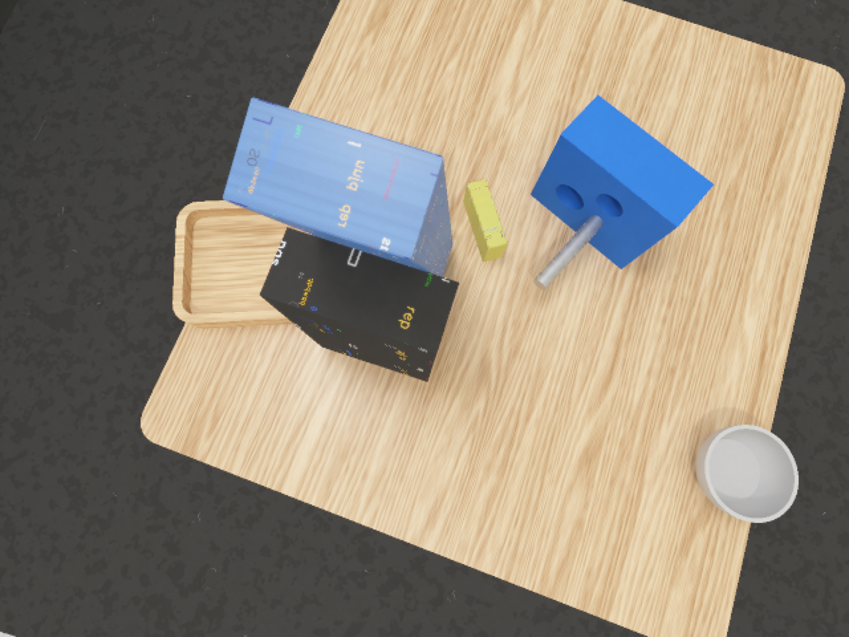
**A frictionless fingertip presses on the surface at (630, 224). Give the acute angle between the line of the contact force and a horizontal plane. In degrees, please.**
0

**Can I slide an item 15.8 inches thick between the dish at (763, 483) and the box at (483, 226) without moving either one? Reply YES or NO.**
NO

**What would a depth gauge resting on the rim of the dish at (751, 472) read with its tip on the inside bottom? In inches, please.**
0.9

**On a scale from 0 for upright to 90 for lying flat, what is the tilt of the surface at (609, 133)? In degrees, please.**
90

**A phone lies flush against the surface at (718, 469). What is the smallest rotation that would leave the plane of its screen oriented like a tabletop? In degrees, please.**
0

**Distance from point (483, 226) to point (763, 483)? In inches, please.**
10.9

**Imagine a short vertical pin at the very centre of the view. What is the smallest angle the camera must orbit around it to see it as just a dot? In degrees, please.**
12

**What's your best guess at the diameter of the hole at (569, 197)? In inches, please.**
1.0

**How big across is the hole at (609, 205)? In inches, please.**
0.8

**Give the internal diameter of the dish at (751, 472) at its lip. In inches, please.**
2.3

